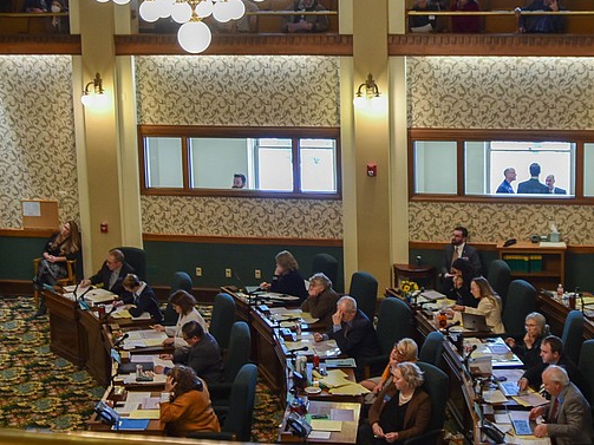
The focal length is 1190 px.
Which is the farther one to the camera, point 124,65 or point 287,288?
point 124,65

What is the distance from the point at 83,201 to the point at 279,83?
3.26m

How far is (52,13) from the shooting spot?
667 inches

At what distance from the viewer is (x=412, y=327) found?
1233cm

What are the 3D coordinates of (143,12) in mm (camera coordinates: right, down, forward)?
(-1310, -1795, 10140)

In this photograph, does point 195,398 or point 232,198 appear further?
point 232,198

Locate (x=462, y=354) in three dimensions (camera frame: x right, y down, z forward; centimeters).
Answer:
(158, 127, 1140)

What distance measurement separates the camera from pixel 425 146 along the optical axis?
16375 millimetres

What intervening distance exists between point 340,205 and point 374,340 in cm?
485

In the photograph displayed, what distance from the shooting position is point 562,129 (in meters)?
15.9

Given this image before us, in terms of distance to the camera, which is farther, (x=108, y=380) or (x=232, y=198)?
(x=232, y=198)

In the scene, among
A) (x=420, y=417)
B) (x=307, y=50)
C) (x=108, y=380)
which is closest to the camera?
(x=420, y=417)

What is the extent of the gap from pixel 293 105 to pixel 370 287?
3807 millimetres

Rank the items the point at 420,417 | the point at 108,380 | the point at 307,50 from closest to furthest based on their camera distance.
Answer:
the point at 420,417
the point at 108,380
the point at 307,50

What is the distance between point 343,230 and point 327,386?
242 inches

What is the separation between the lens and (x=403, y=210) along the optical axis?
16252mm

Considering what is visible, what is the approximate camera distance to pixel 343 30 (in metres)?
15.8

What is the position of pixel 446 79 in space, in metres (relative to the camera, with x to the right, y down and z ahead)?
(2.03, -1.94, 16.08)

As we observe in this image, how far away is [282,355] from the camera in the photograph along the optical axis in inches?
463

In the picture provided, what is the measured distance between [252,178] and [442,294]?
13.2ft

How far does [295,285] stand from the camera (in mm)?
13804

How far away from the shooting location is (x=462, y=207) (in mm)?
16290

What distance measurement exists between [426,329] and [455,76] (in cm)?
465
